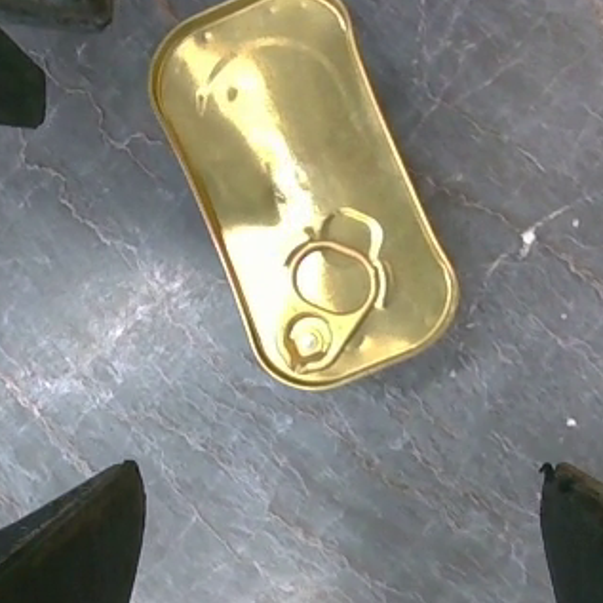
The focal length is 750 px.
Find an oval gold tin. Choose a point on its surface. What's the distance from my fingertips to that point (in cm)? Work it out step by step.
Where the fingertips would meet: pixel (338, 487), depth ≈ 14.9 cm
Oval gold tin: pixel (265, 105), depth ≈ 18.8 cm
Forward = object depth - fingertip depth = 18.8 - 14.9 = 3.9 cm
Right of the fingertips ≈ -1.9 cm
Down from the fingertips ≈ -9.3 cm
Straight-line distance = √(forward² + right² + down²) = √(3.9² + (-1.9)² + (-9.3)²) = 10.3 cm
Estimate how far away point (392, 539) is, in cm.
24.5
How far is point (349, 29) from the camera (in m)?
0.185
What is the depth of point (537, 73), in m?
0.231
